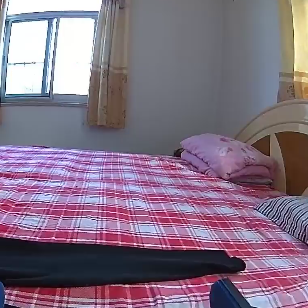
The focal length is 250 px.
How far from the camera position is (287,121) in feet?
4.386

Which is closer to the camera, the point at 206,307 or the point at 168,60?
the point at 206,307

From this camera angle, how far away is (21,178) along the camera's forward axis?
2.975 feet

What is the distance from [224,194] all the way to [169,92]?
162.8 centimetres

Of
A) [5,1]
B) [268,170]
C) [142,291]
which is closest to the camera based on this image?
[142,291]

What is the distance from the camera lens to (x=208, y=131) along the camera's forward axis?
102.50 inches

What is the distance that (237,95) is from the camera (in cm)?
209.9

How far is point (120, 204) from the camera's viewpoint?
803 mm

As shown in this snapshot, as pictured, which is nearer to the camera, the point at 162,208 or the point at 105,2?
the point at 162,208

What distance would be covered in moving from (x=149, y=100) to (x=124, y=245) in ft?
6.699

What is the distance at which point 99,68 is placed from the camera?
7.345 ft

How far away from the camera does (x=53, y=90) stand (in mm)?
2368

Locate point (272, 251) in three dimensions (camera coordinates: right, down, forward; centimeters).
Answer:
(35.6, 25.8, 63.1)

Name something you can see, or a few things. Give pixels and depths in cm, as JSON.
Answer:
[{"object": "folded pink blanket", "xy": [225, 158], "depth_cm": 133.2}]

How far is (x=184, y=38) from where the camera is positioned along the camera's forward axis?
241.2cm

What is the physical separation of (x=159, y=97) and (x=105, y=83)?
0.544 metres

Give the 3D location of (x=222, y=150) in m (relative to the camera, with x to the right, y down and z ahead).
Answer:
(0.391, -0.029, 1.393)

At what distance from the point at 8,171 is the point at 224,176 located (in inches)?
41.64
